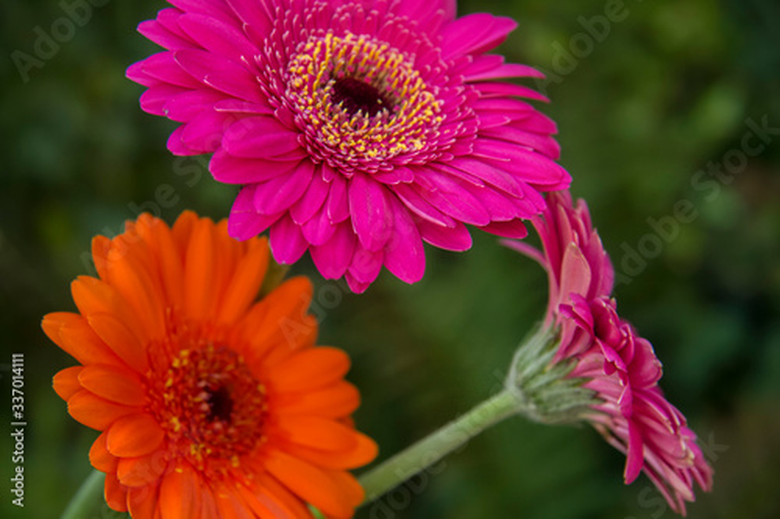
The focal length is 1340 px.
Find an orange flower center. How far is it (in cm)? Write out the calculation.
Pixel: (209, 406)
Edge pixels: (181, 349), (237, 465)
Apparent span = √((237 - 181)² + (465 - 349)²) = 129 px
Real span ≈ 3.0 cm
Depth = focal length × real span / apparent span = 1340 × 3.0 / 129 = 31.2 cm
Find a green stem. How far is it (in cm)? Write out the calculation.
Pixel: (437, 444)
Edge pixels: (365, 490), (515, 396)
Apparent span = √((515 - 365)² + (490 - 396)²) = 177 px
Real span ≈ 4.1 cm
Depth = focal length × real span / apparent span = 1340 × 4.1 / 177 = 31.0 cm
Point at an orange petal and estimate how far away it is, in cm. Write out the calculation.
Pixel: (200, 270)
Edge pixels: (197, 318), (205, 218)
Apparent span = √((205 - 197)² + (318 - 218)²) = 100 px
Real span ≈ 2.3 cm
Depth = focal length × real span / apparent span = 1340 × 2.3 / 100 = 30.8 cm
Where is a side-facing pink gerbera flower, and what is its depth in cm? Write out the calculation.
Pixel: (613, 357)
Edge pixels: (548, 198), (682, 513)
Apparent span = √((682 - 548)² + (513 - 198)²) = 342 px
Real span ≈ 7.6 cm
Depth = focal length × real span / apparent span = 1340 × 7.6 / 342 = 29.8 cm
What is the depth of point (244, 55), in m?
0.300
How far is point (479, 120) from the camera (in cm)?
32.1
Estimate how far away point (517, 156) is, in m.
0.312
